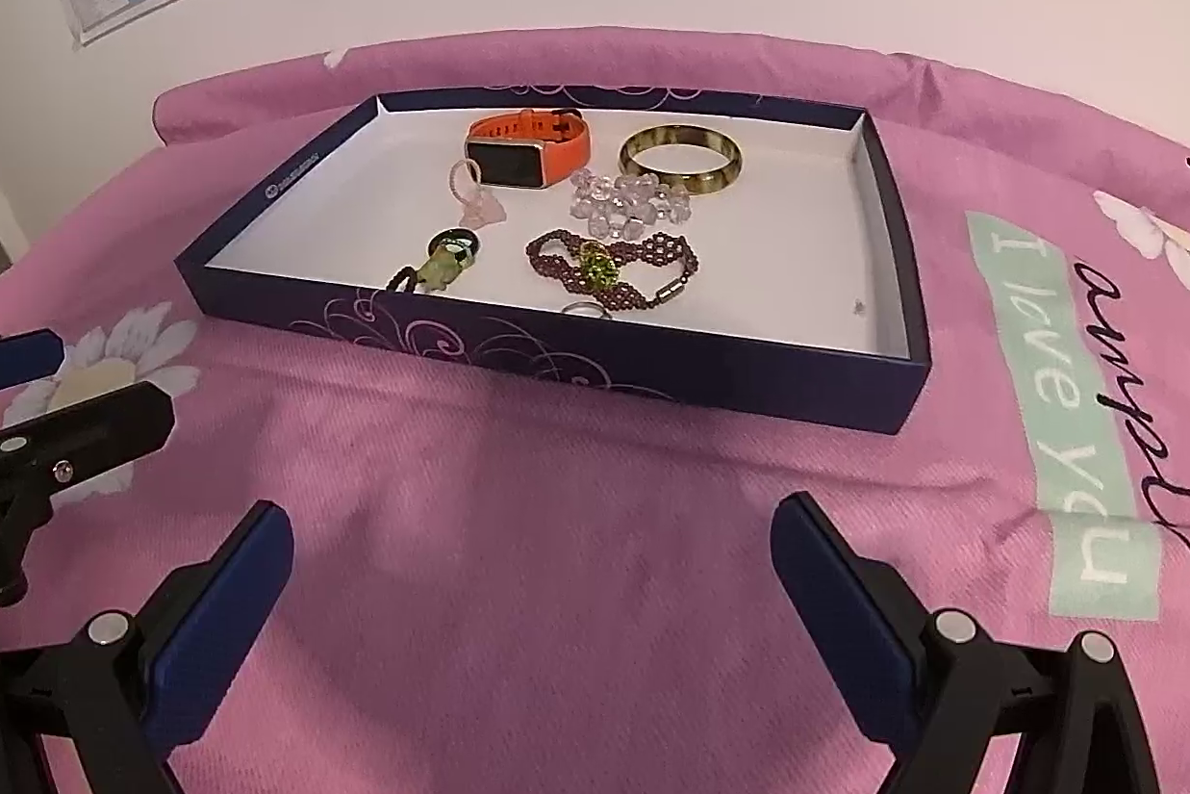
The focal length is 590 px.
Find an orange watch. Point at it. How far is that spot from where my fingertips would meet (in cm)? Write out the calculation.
Where the fingertips would meet: at (533, 503), depth ≈ 12.9 cm
Orange watch: at (533, 145), depth ≈ 26.8 cm
Ahead = object depth - fingertip depth = 26.8 - 12.9 = 13.9 cm
Right of the fingertips ≈ 0.1 cm
Down from the fingertips ≈ -12.8 cm
Distance = √(ahead² + right² + down²) = √(13.9² + 0.1² + (-12.8)²) = 18.9 cm
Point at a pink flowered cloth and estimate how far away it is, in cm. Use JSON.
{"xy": [533, 679], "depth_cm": 12.4}
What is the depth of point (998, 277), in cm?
19.1
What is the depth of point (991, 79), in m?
0.261
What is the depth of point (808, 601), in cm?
8.8
